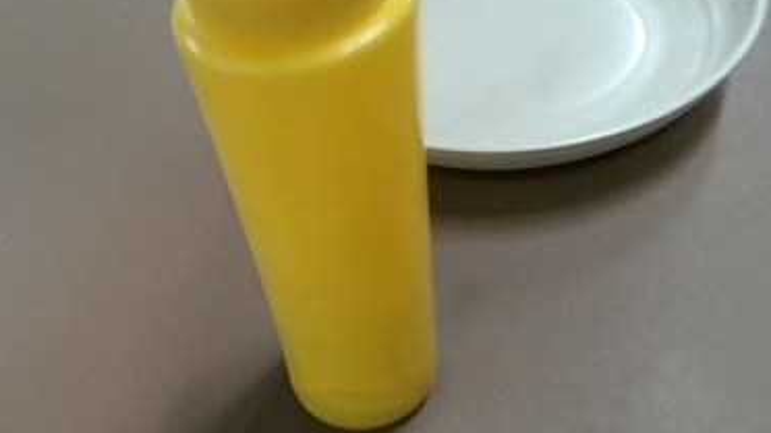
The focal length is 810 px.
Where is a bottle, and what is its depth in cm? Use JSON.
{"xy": [297, 7], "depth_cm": 13.3}
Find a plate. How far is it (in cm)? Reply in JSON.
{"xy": [591, 7], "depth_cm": 33.6}
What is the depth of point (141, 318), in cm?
27.8
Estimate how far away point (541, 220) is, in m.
0.278
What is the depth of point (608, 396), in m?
0.235
